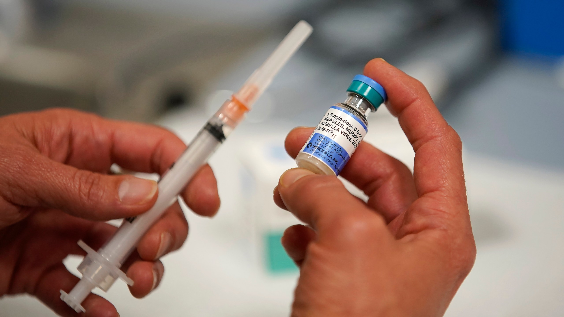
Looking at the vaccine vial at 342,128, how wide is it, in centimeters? ~1.4 centimetres
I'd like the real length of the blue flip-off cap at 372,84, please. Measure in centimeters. ~1.3 centimetres
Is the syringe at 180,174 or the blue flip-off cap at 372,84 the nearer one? the blue flip-off cap
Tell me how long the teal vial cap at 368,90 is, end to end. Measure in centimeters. ~1.3 centimetres
